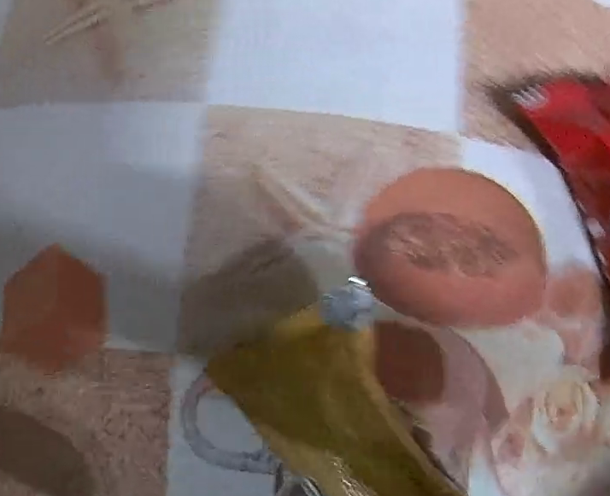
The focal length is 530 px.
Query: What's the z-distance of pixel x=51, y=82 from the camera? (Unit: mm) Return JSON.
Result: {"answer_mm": 144}
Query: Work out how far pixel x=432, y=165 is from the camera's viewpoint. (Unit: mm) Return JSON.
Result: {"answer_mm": 148}
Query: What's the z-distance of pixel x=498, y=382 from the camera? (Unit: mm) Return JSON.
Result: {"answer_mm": 142}
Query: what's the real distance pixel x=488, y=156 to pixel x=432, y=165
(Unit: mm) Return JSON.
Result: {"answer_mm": 18}
